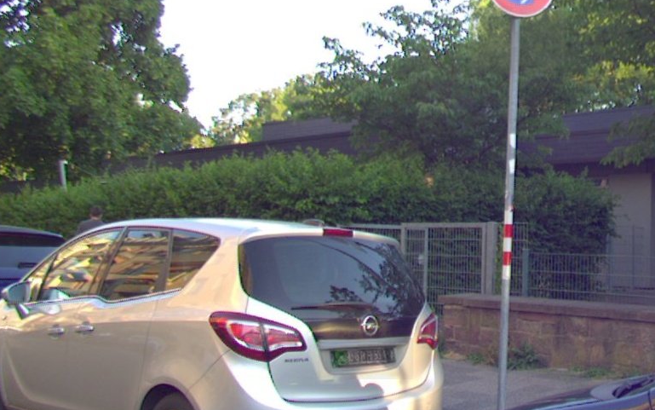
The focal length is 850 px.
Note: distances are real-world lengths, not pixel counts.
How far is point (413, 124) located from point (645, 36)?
5.66m

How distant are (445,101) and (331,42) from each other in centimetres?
330

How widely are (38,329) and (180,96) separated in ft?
76.6

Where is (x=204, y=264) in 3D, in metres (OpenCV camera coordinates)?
(-0.63, 0.31, 4.86)

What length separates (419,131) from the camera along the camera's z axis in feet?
50.1

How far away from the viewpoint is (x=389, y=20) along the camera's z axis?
1684 centimetres

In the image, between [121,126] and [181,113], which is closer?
[121,126]

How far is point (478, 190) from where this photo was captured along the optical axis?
46.8 feet

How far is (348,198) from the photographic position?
12606 mm

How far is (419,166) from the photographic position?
13.7 m

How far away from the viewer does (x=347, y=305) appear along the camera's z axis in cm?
483

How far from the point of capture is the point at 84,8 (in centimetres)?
2441

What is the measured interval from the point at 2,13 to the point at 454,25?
17.7 metres

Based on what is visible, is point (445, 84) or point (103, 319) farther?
point (445, 84)

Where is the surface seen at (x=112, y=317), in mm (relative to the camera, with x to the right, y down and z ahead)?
(-1201, 633, 5306)

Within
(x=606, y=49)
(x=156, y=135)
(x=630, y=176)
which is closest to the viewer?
(x=606, y=49)

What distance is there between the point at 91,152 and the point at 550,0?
719 inches

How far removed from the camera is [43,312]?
241 inches

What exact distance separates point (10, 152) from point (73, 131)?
4.73 m

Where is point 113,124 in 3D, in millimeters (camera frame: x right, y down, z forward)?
(-5115, -1957, 22649)

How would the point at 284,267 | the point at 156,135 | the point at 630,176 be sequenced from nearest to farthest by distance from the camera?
the point at 284,267
the point at 630,176
the point at 156,135

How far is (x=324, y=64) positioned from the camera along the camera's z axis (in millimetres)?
14951

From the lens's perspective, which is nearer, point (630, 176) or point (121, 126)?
point (630, 176)
